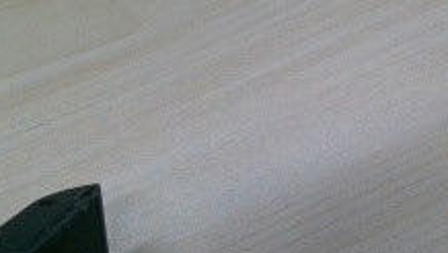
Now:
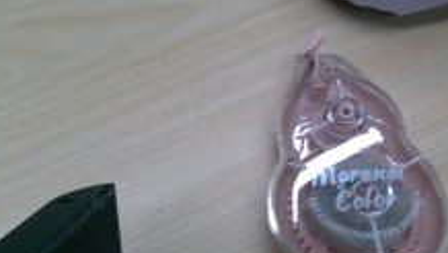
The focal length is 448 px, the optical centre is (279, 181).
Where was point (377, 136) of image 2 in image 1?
out of view
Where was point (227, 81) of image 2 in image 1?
out of view
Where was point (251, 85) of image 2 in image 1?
out of view
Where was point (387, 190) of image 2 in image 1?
out of view
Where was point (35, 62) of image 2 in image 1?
out of view
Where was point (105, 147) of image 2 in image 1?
[426, 38]
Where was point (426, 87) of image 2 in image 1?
out of view
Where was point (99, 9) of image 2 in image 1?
out of view
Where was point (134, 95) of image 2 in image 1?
out of view
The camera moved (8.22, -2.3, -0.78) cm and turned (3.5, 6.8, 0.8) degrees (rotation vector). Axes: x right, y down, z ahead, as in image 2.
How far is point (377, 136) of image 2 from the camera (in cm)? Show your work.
Match in image 1: out of view, so can't triangulate
Estimated depth ≈ 13.5 cm
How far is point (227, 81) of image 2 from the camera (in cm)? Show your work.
Match in image 1: out of view, so can't triangulate
Estimated depth ≈ 16.1 cm
